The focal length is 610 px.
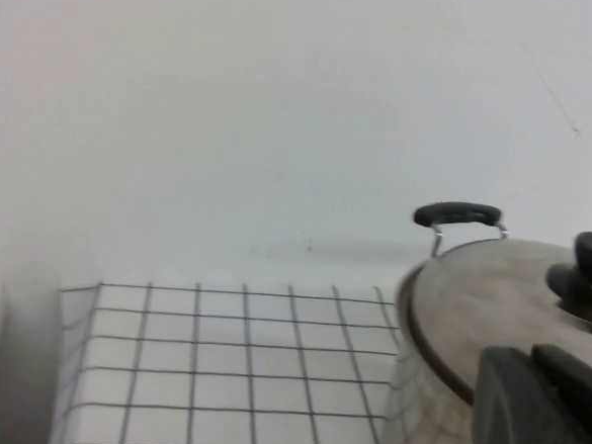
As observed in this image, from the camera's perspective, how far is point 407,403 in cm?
41.4

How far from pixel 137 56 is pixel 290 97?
139 millimetres

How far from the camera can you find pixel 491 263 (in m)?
0.447

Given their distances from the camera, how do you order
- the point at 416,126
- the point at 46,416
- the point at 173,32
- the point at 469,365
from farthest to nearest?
1. the point at 46,416
2. the point at 416,126
3. the point at 173,32
4. the point at 469,365

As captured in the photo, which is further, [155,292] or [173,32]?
[155,292]

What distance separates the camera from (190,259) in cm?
63.2

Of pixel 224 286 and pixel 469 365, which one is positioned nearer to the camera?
pixel 469 365

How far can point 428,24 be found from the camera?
1.800ft

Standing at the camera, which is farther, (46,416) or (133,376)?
(46,416)

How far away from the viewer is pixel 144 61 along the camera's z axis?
52.9cm

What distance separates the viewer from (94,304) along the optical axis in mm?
601

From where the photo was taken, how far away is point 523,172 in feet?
2.088

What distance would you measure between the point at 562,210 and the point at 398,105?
0.230m

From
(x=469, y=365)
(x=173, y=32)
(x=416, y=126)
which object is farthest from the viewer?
(x=416, y=126)

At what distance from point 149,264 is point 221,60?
0.223 meters

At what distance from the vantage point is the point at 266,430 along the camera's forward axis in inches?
19.28

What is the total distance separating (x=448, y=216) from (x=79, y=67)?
338 millimetres

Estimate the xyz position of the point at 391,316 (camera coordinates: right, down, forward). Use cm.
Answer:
(10.1, 10.0, 65.0)

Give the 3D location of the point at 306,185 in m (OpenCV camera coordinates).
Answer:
(0.010, -0.036, 0.609)

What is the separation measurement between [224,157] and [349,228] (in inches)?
6.07

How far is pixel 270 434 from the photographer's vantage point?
0.486m

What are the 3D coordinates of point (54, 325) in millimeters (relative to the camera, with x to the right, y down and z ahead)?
(-256, 110, 645)

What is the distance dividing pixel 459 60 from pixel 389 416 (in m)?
0.322
